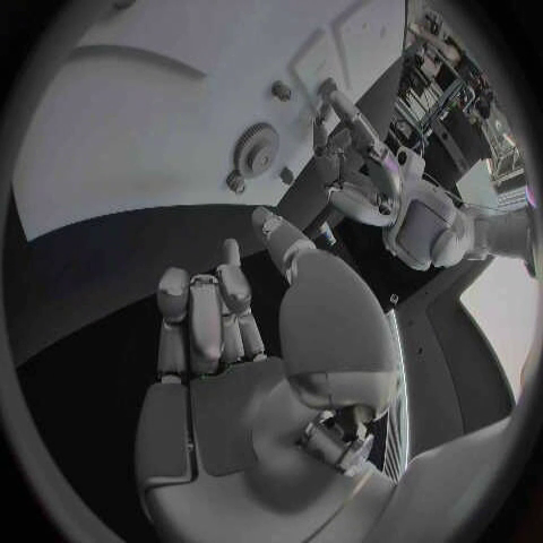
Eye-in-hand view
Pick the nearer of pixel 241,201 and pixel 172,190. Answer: pixel 172,190
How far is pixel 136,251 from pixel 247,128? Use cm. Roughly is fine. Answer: 18
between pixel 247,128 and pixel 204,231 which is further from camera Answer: pixel 204,231
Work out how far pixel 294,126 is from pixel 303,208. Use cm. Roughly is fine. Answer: 34
